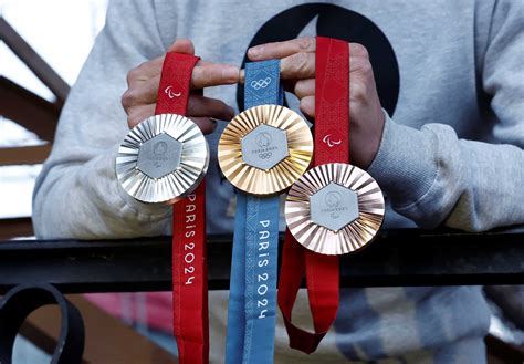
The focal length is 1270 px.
1. Where along the depth axis is the point at 236,100, counting from the camera?
143.1 cm.
2. Report the depth value at the hexagonal metal insert at 334,207.
109.8 cm.
3. Any idea how far the olympic medal at 334,209 is from the hexagonal metal insert at 334,207?
0.2 cm.
4. How far does the camera sit from the point at 242,125?
114.7 cm.
5. How far away does the olympic medal at 334,209 sit from the point where this was shot?
109.8 cm.
6. Is the gap between the camera and the point at 493,250 smaller than 70 cm? Yes or no?
No.
